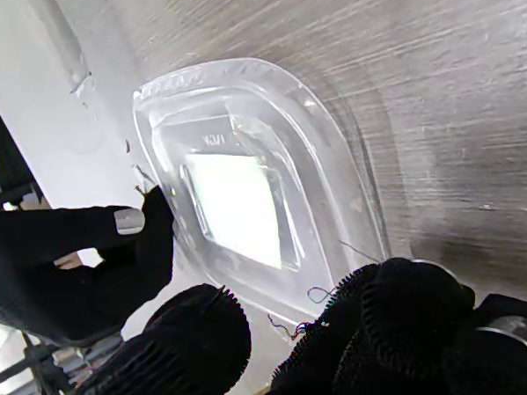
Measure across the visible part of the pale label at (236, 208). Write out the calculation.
Actual size ~ 5.7 cm
Endpoints: (218, 154), (253, 259)
Apparent size = sqrt((253 - 218)**2 + (259 - 154)**2) = 111 px
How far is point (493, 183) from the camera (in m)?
0.118
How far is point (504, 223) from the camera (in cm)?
12.1
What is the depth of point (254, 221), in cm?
23.0
